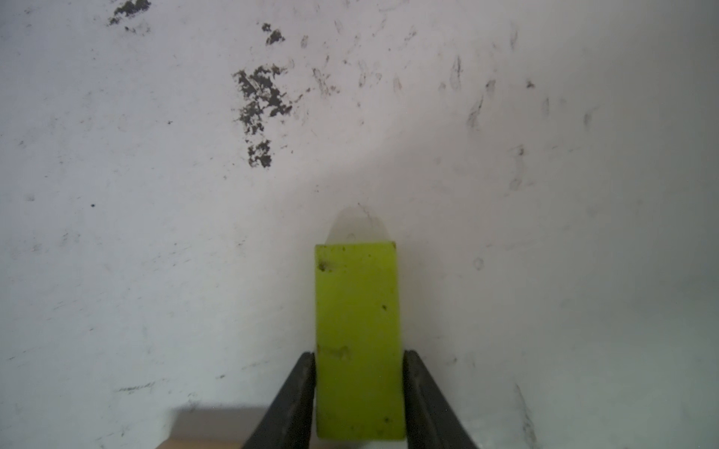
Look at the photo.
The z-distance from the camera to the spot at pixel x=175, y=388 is 10.4 cm.
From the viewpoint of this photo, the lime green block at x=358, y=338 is 8.6 cm away.
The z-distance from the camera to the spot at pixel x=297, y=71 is 11.8 cm.
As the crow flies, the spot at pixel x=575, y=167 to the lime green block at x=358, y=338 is 10.5 cm.
